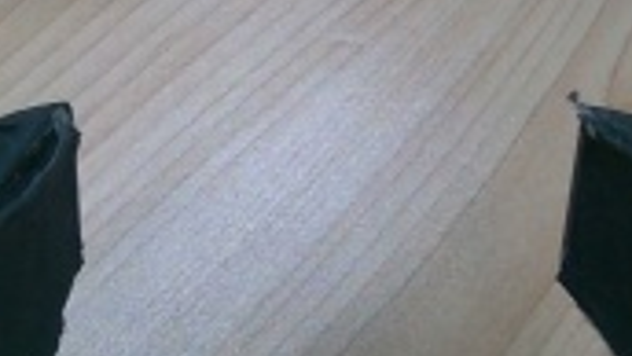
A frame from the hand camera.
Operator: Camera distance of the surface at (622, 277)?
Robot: 92 mm.
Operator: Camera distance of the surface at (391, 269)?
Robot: 146 mm.
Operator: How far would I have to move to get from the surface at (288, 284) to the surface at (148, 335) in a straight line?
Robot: 26 mm.
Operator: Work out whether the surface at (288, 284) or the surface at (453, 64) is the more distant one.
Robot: The surface at (453, 64).
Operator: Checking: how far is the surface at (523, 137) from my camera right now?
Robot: 159 mm.
